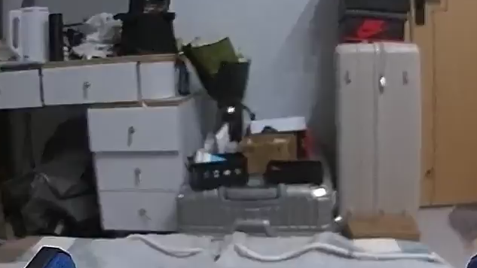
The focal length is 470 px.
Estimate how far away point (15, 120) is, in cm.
181.6
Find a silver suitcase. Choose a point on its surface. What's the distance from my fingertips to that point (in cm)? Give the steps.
Where the fingertips would meet: at (277, 245), depth ≈ 12.9 cm
Silver suitcase: at (269, 211), depth ≈ 128.0 cm
Forward = object depth − fingertip depth = 128.0 − 12.9 = 115.1 cm
Right of the fingertips ≈ -1.2 cm
Down from the fingertips ≈ 22.4 cm
Straight-line distance = √(forward² + right² + down²) = √(115.1² + (-1.2)² + 22.4²) = 117.3 cm
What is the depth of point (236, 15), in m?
1.828
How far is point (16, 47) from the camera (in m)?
1.492
